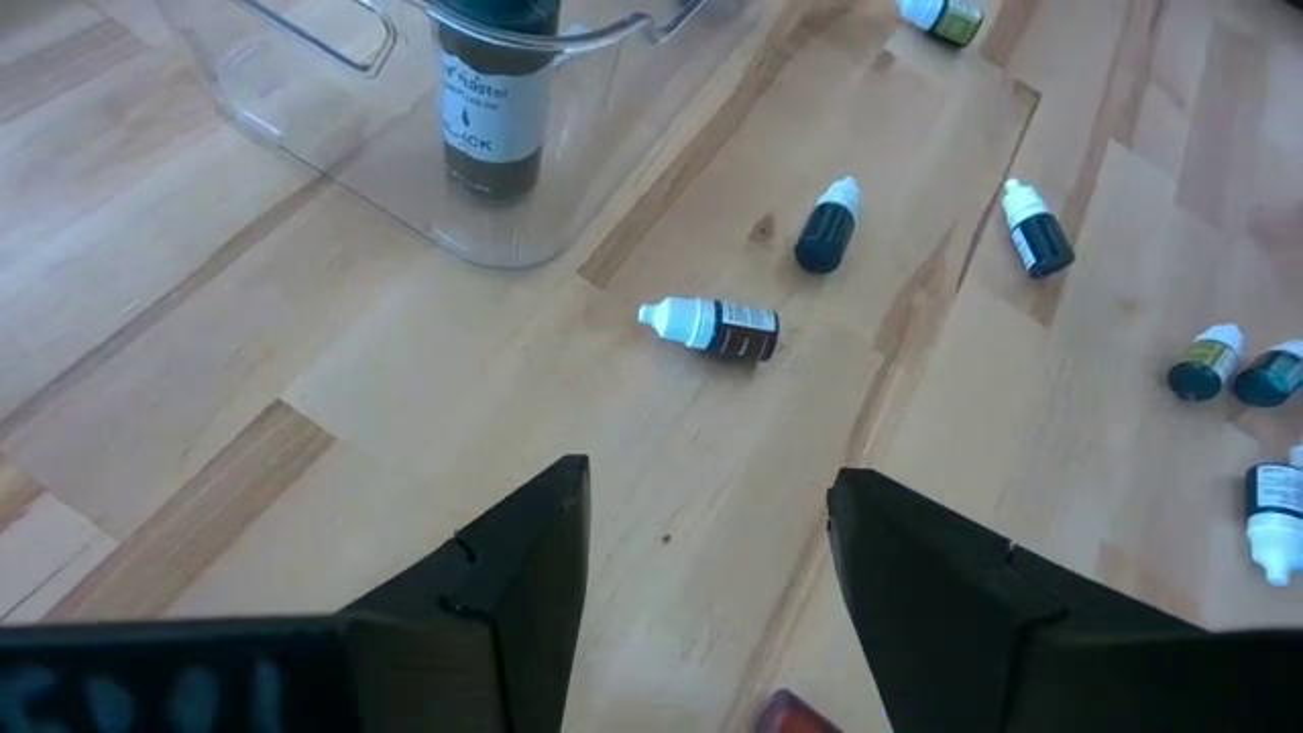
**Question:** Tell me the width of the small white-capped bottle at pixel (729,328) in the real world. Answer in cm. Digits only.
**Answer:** 1.7

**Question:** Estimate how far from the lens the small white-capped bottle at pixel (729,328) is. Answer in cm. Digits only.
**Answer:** 22.8

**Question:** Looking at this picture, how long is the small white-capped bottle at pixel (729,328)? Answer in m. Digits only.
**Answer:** 0.048

